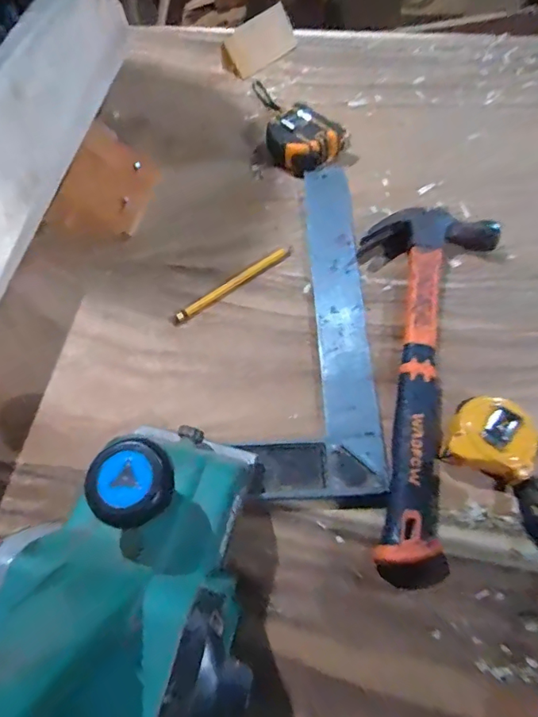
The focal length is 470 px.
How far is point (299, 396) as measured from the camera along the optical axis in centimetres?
40.4

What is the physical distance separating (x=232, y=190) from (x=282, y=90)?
7.38 inches

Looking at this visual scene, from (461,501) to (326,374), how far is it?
144 mm

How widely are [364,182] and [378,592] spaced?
1.328 feet

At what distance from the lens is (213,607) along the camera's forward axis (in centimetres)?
24.4

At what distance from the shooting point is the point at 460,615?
0.33 m

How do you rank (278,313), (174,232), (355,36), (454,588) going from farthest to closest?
(355,36)
(174,232)
(278,313)
(454,588)

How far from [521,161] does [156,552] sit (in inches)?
21.06

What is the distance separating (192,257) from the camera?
479mm

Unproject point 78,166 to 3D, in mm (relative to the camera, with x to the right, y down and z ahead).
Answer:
(-193, -193, 477)

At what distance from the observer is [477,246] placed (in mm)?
457

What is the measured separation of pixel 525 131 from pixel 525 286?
0.22 meters

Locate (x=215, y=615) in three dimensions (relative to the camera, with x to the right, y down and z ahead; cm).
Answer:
(-2.7, 13.2, 24.2)

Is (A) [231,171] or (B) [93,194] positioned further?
(A) [231,171]

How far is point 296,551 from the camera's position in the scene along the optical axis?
34.9 centimetres

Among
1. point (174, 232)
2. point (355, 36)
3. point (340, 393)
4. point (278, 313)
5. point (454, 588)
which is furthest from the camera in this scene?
point (355, 36)

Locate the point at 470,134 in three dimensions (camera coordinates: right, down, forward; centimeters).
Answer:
(23.4, -26.0, 54.8)

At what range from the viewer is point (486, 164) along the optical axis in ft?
1.71

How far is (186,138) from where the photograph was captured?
585mm

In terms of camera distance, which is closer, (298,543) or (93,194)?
(298,543)

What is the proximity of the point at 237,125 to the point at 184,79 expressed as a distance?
0.13 metres

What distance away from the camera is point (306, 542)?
35.2 centimetres

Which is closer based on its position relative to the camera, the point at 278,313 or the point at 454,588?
the point at 454,588
